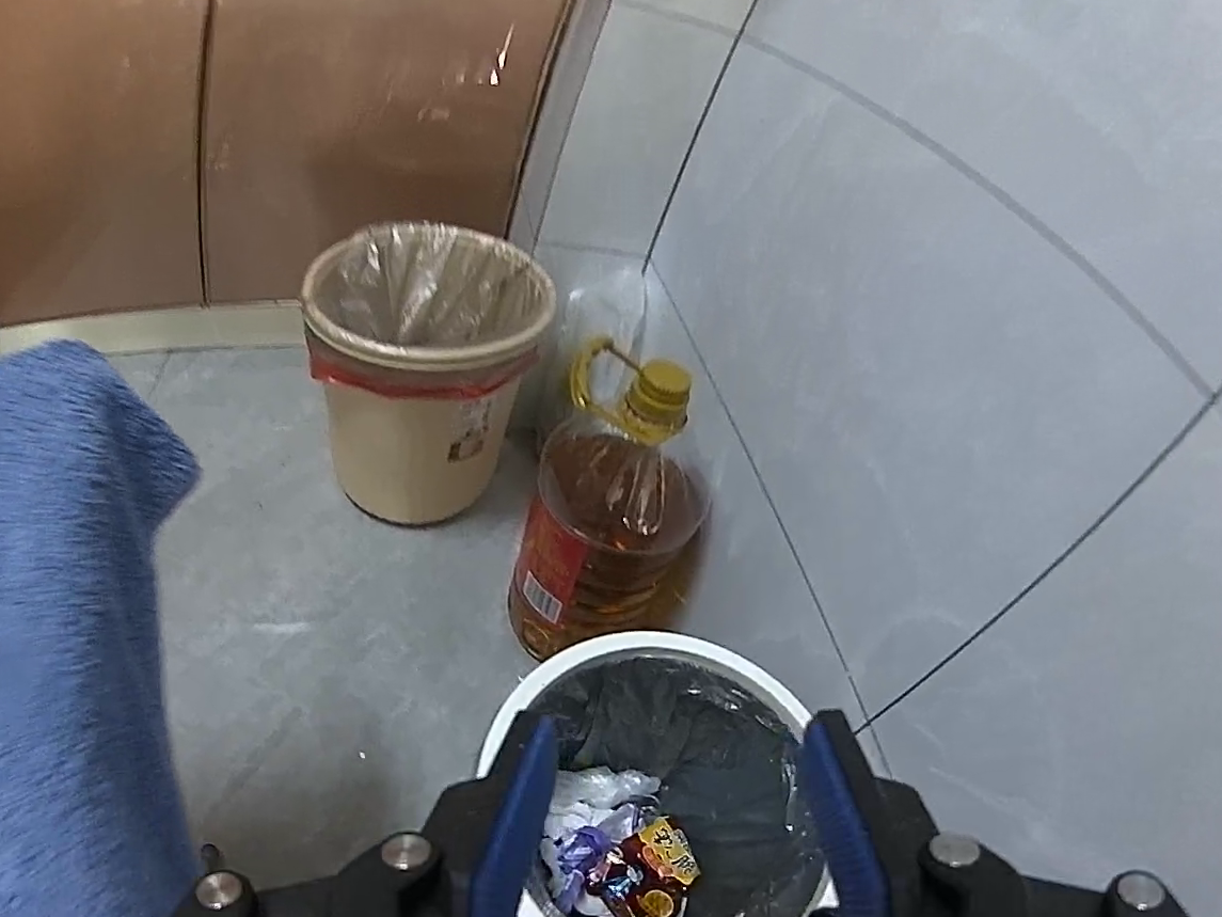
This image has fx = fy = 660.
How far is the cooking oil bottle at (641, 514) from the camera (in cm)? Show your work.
Physical span ≈ 14.9 cm
Endpoints: (537, 490), (698, 527)
Span in the image = sqrt((698 - 537)^2 + (527 - 490)^2) = 165 px
Depth = focal length * physical span / span in the image = 660 * 14.9 / 165 = 59.6 cm
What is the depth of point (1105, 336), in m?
0.256
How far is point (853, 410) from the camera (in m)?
0.435
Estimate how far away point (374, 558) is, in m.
0.711
